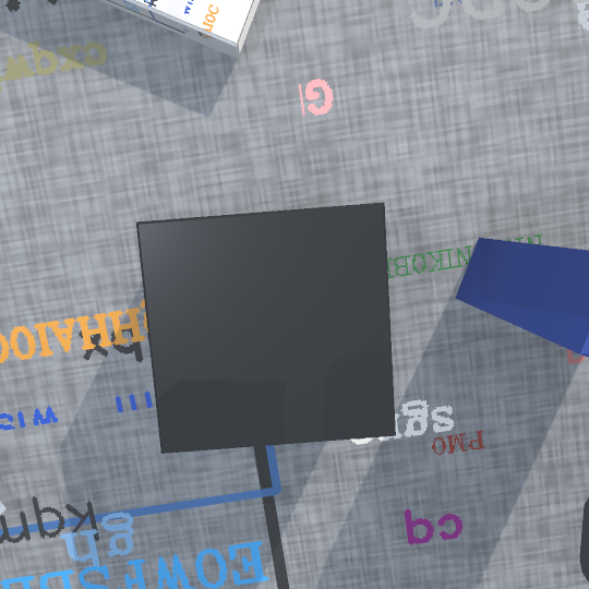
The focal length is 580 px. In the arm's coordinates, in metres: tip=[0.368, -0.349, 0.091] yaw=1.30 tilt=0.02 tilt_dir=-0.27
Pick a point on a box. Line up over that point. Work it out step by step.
Box: at (268, 327)
Where the gripper would land: (261, 391)
Gap right in the image ~ 0.002 m
Gap up in the image ~ 0.019 m
Image right, in the arm's axes = (cos(yaw), sin(yaw)) = (cos(1.30), sin(1.30)) = (0.267, 0.964)
Image up, in the arm's axes = (-sin(yaw), cos(yaw)) = (-0.964, 0.267)
Move = gap right * image right + gap up * image up = 0.002 * (0.267, 0.964) + 0.019 * (-0.964, 0.267) = (-0.018, 0.007) m
Goal = tip + move = (0.368, -0.349) + (-0.018, 0.007) = (0.350, -0.342) m
Distance to move = sqrt((-0.018)**2 + 0.007**2) = 0.019 m
Lined up before moving (within 0.02 m)? 0.019 < 0.02, so yes
